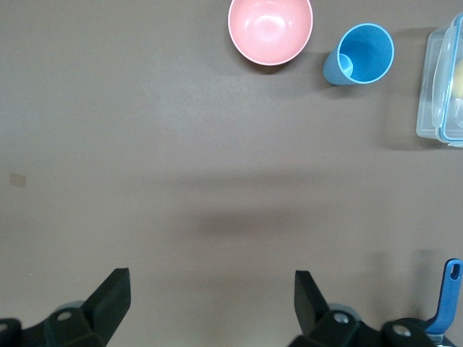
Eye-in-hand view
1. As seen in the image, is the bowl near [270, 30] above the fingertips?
yes
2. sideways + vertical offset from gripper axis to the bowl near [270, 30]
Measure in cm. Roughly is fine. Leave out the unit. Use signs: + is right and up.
8, 27
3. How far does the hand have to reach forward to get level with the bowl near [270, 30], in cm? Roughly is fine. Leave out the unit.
35
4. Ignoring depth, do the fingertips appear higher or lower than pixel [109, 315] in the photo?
higher
